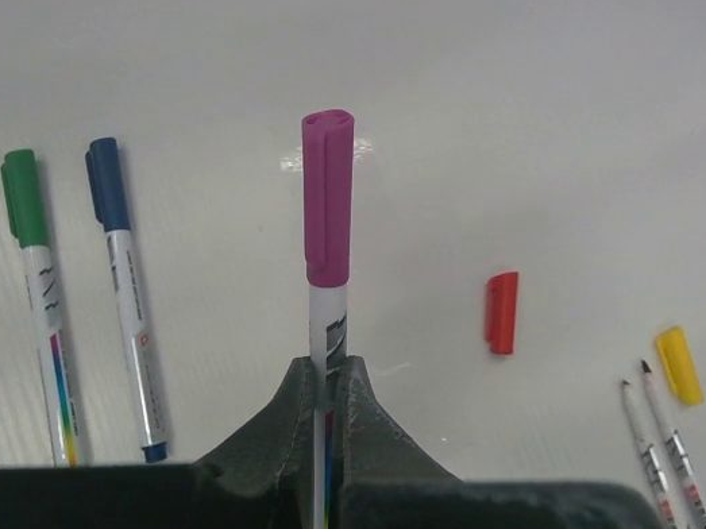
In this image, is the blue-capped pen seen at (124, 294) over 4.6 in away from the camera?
Yes.
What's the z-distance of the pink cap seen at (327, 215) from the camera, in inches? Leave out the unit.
4.9
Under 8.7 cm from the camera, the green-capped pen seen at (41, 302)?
No.
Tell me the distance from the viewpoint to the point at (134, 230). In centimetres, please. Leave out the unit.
23.7
